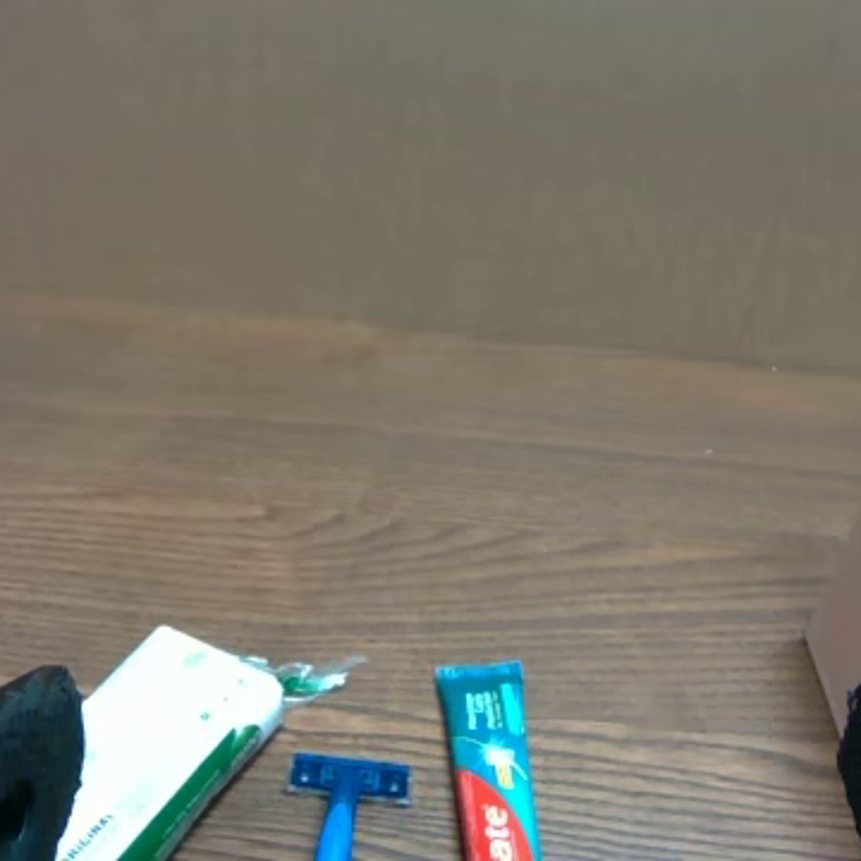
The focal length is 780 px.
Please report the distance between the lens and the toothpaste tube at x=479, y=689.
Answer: approximately 11.8 inches
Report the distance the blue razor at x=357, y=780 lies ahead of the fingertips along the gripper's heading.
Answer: approximately 4.4 inches
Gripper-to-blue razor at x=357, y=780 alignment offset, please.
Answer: 1.5 inches left and 5.8 inches down
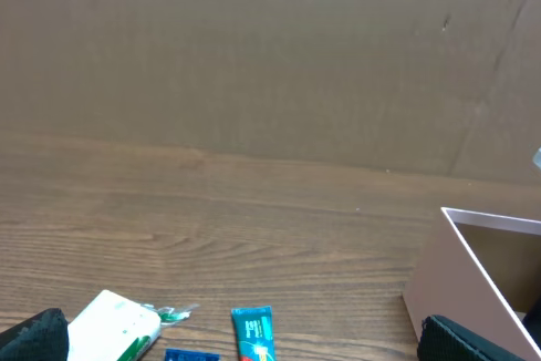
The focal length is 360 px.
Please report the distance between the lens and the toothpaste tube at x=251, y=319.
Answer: approximately 11.8 inches
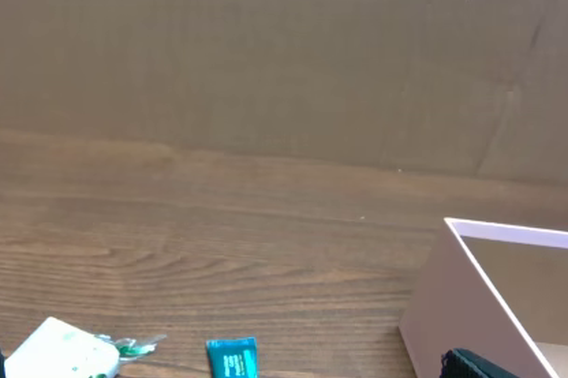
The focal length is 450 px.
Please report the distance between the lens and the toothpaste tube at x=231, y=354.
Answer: approximately 11.8 inches
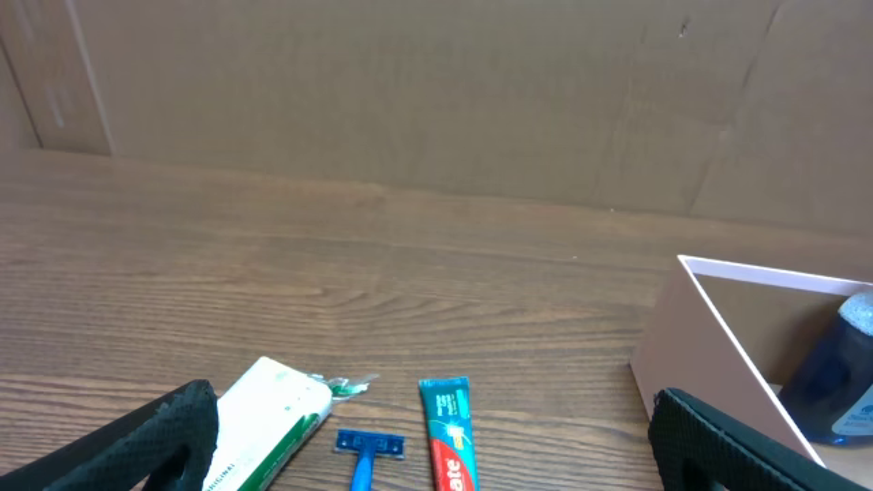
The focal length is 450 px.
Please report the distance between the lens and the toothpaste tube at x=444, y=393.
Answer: approximately 11.8 inches
